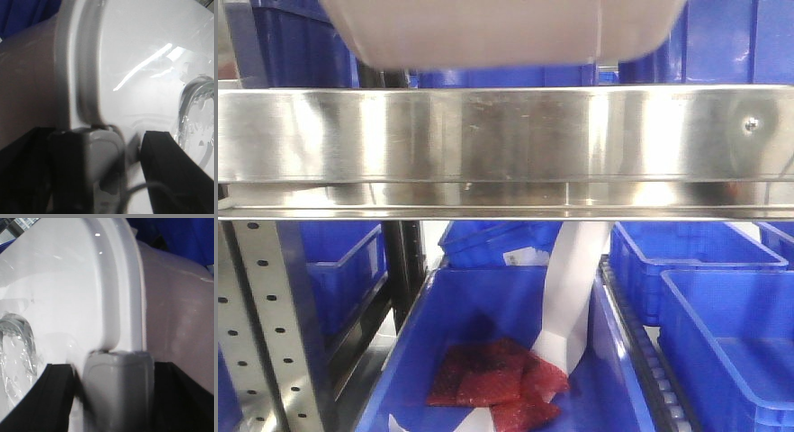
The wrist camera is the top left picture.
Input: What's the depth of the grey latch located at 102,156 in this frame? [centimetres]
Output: 9.8 centimetres
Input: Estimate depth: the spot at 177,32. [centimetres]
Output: 14.2 centimetres
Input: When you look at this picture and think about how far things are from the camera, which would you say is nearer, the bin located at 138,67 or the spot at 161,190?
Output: the spot at 161,190
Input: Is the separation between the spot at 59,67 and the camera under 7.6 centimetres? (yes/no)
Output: no
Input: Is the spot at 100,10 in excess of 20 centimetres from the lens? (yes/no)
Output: no
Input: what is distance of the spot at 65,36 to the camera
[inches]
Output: 3.7 inches
